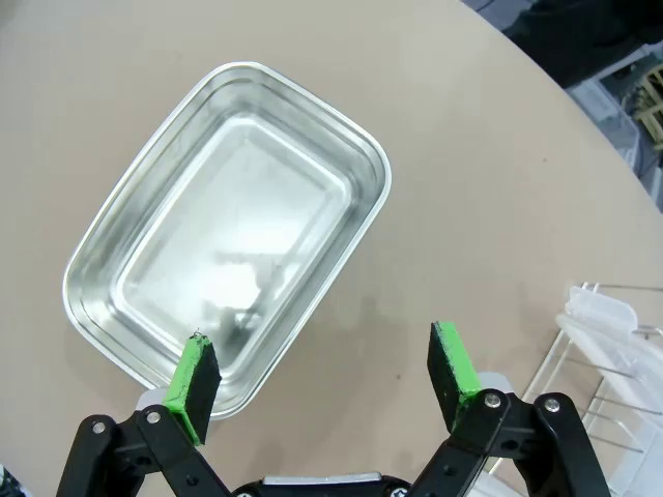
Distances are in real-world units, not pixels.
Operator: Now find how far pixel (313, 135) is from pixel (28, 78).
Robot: That's roughly 0.259 m.
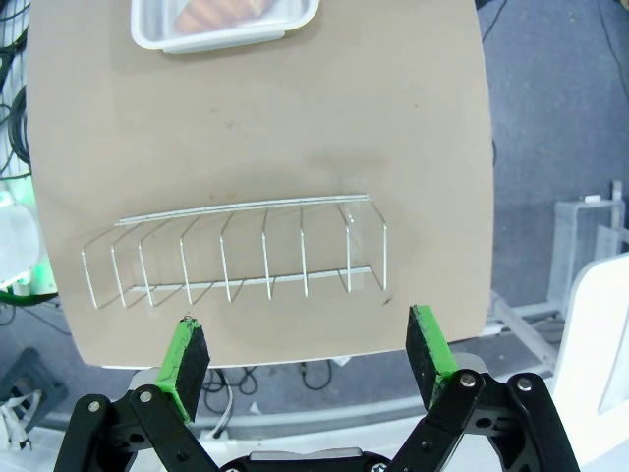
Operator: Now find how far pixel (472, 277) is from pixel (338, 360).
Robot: That's roughly 1.138 m.
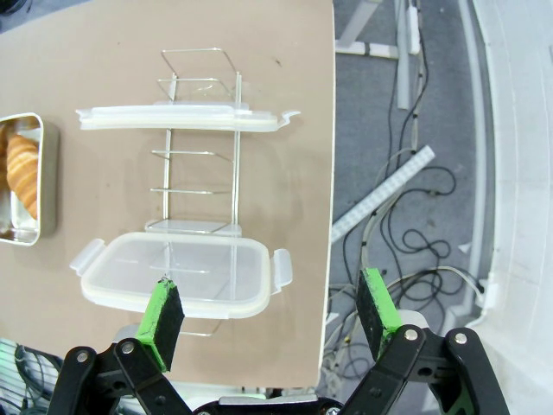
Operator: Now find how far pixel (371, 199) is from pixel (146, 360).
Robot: That's roughly 1.282 m.
